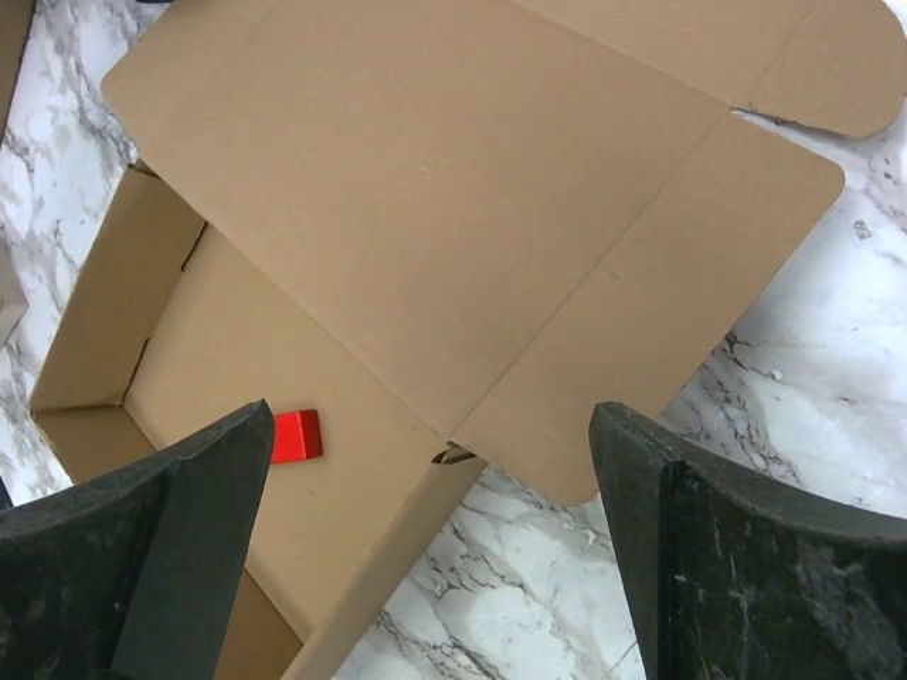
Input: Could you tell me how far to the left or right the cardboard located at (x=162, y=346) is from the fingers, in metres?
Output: For the cardboard located at (x=162, y=346): 0.200 metres left.
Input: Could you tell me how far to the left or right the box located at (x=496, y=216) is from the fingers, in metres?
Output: For the box located at (x=496, y=216): 0.026 metres right.
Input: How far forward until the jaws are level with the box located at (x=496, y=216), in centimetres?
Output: Around 11.4 centimetres forward.
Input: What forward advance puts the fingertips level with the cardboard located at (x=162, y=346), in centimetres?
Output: Around 17.2 centimetres to go.
